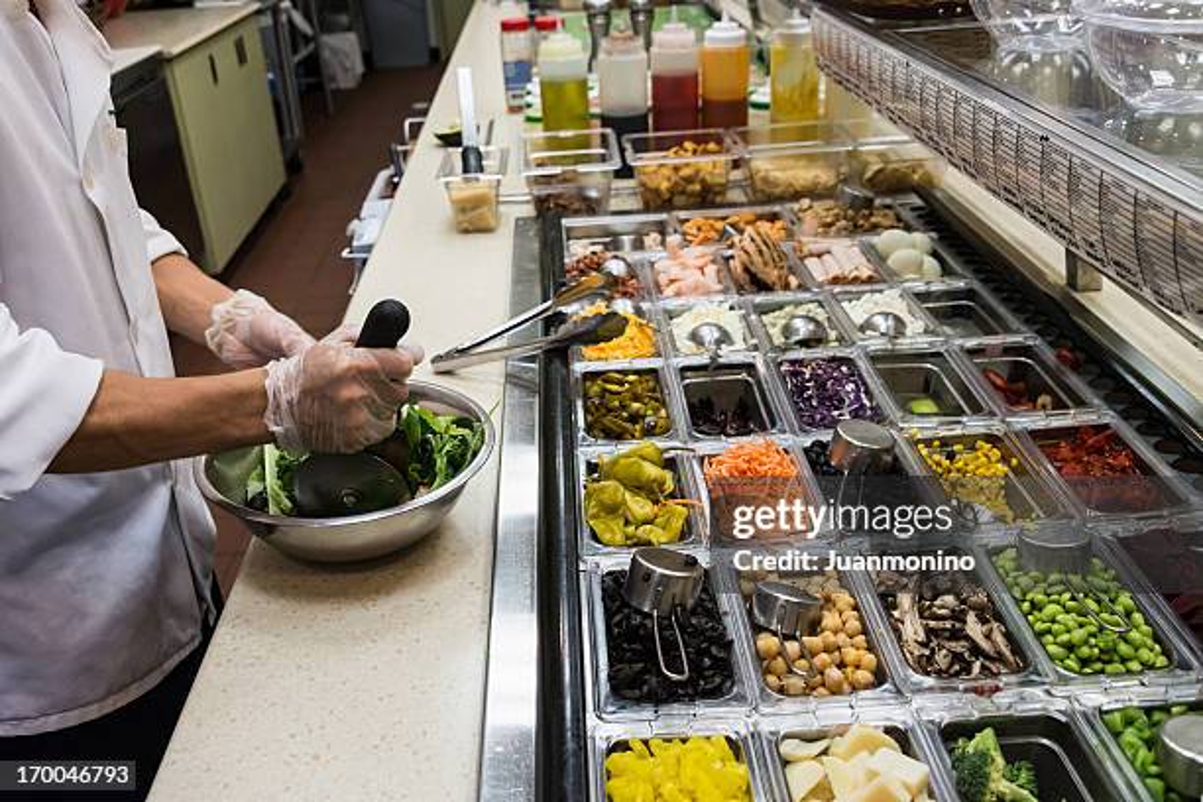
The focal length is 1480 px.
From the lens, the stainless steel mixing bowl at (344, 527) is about 135 cm away.
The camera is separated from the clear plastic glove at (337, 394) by 130 cm.
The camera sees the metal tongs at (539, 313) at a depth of 180 cm.
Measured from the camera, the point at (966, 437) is 156 cm away.
